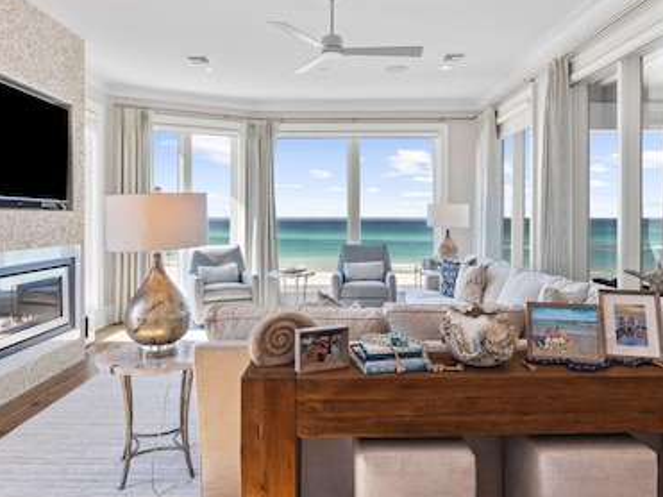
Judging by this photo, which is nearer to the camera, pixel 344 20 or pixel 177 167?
pixel 344 20

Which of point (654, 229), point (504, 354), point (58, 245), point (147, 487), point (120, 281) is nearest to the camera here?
point (504, 354)

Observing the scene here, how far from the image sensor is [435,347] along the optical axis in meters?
2.38

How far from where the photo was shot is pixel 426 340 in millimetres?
2505

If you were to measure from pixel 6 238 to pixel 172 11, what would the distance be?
201 centimetres

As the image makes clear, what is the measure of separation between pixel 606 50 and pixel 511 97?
2.14m

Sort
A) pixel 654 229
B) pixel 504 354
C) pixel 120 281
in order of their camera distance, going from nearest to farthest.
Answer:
pixel 504 354 < pixel 654 229 < pixel 120 281

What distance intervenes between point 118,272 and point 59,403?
9.68 feet

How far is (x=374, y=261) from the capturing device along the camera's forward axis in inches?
274

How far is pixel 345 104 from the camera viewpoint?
7555 mm

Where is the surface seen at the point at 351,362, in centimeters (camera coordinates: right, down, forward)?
(8, 43, 217)

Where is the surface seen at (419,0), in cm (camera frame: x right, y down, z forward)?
(62, -176, 394)

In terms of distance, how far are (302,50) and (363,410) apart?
401 cm

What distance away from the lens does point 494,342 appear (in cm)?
207

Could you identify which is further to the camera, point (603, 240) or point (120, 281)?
point (120, 281)

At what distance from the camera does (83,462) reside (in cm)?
305

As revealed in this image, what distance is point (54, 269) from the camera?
4.53m

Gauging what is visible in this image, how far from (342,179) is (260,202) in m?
1.30

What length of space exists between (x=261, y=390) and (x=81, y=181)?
12.3 ft

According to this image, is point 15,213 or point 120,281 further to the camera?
point 120,281

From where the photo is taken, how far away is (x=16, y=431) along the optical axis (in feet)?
11.3

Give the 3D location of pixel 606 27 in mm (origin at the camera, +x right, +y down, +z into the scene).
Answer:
(1927, -1548, 3884)

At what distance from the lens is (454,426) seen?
6.60 ft
